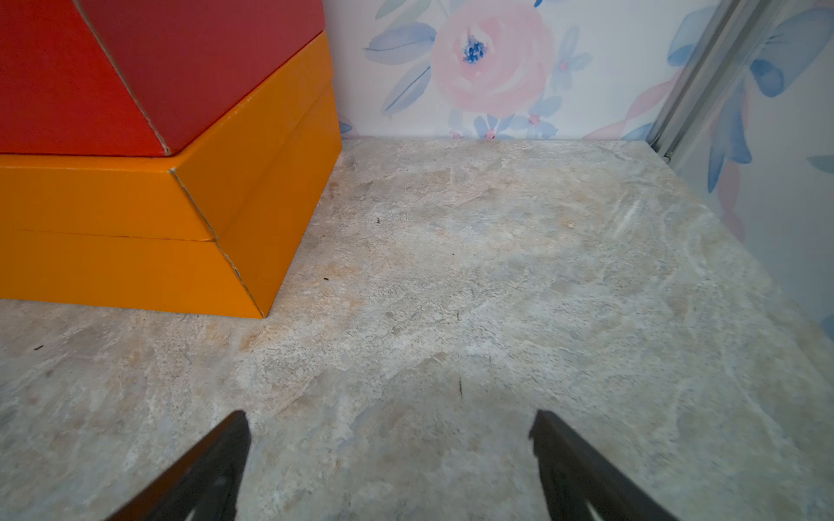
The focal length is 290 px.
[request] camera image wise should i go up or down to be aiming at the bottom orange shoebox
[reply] It's up.
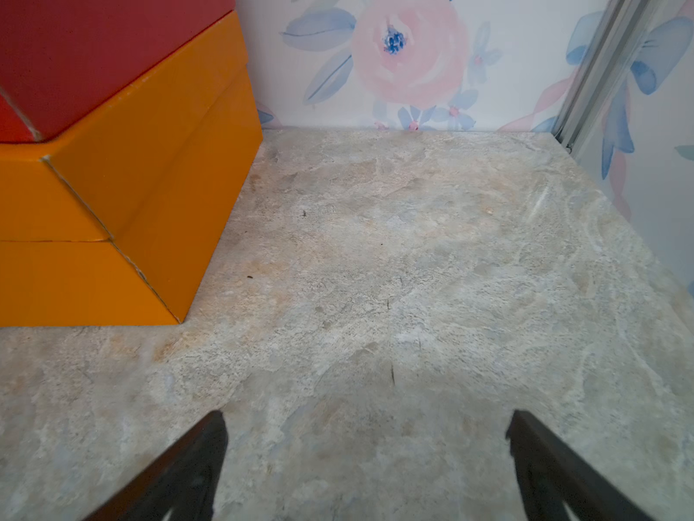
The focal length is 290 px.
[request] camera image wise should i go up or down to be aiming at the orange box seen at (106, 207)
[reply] It's up.
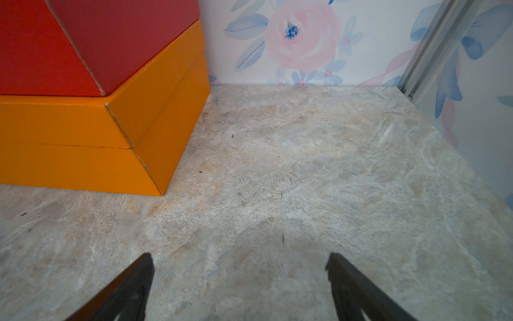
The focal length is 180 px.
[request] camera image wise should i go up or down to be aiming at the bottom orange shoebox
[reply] It's up.
